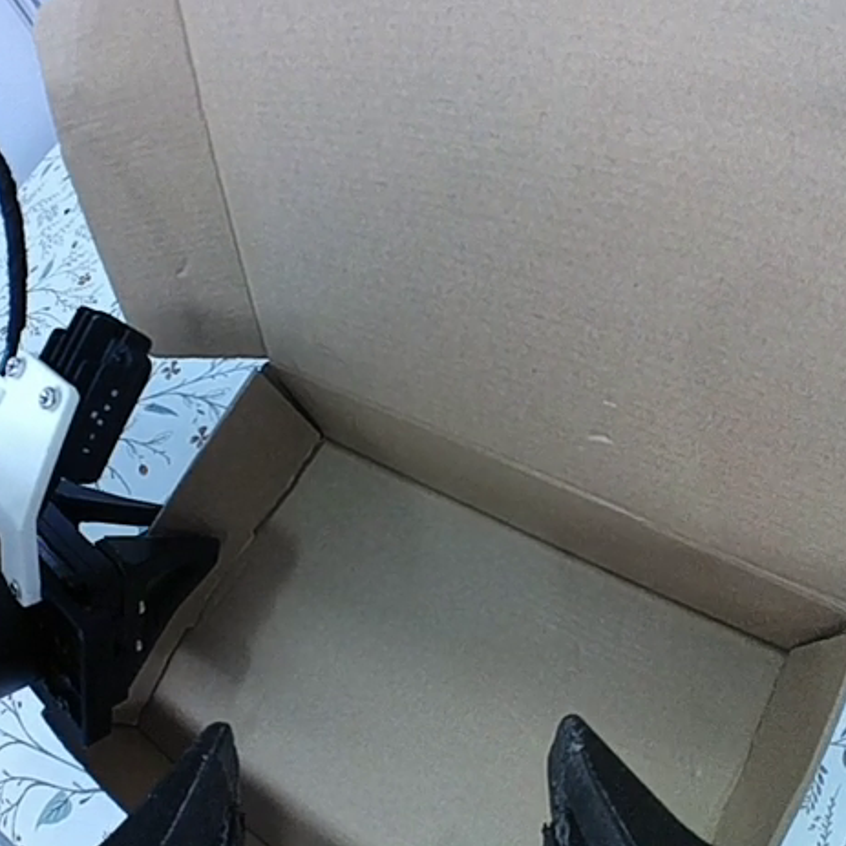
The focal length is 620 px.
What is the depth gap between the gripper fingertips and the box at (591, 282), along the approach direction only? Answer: Looks like 9.4 centimeters.
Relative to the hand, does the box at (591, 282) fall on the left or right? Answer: Confirmed: right.
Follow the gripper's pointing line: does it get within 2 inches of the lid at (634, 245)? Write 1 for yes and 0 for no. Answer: 0
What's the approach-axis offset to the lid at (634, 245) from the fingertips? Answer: Around 8.3 centimeters forward.
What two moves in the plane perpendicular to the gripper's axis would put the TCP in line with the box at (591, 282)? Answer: Go 5.3 centimeters right and 5.7 centimeters up.
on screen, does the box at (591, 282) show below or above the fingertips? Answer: In the frame, the box at (591, 282) is above the fingertips.
